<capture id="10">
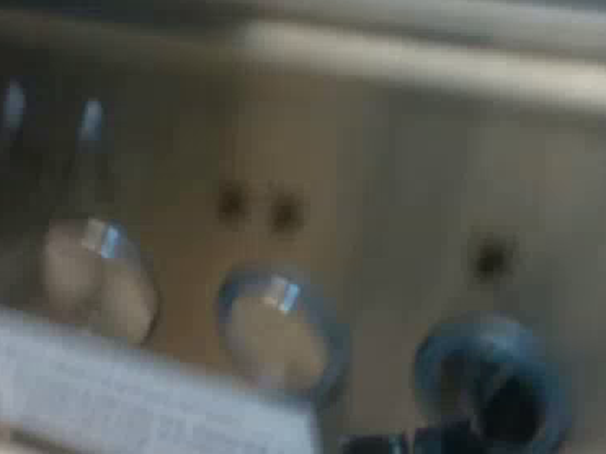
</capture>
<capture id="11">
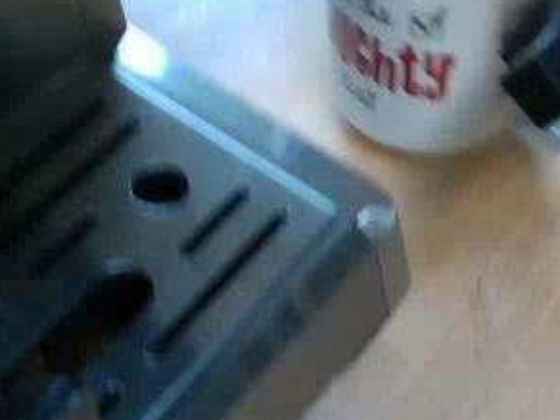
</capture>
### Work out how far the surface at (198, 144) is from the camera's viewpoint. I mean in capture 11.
40.0 cm

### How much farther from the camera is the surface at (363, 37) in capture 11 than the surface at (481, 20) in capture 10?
32.0 cm

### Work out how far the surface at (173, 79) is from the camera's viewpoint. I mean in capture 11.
42.3 cm

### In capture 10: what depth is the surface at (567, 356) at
10.9 cm

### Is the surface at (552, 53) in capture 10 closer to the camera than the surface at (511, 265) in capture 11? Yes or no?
Yes

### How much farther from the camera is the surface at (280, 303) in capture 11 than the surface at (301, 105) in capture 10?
25.3 cm

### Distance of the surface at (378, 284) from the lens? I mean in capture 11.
39.5 cm

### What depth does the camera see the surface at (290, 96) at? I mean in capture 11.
49.2 cm

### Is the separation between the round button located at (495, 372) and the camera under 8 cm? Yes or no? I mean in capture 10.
No

